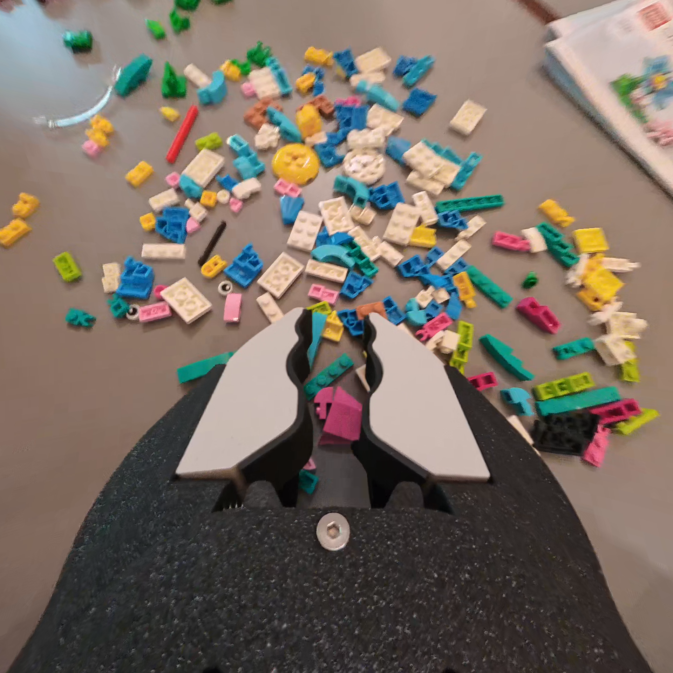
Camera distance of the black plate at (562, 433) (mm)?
Approximately 148 millimeters.
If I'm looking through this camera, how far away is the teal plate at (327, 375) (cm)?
Maybe 15.4 centimeters.
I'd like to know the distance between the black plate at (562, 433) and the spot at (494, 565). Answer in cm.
Looks like 13.9 centimeters.
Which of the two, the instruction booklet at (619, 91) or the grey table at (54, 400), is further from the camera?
the instruction booklet
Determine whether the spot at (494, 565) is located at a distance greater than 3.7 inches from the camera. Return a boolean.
False
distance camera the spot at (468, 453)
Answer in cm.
Somewhere near 6.7 centimeters.
